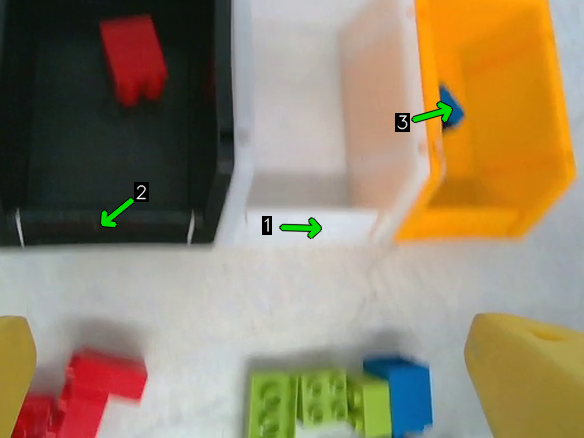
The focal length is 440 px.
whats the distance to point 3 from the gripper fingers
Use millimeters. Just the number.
292
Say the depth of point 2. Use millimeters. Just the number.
233
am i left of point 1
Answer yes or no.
Yes.
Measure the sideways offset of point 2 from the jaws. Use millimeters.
left 77
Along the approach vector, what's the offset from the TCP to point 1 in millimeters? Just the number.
163
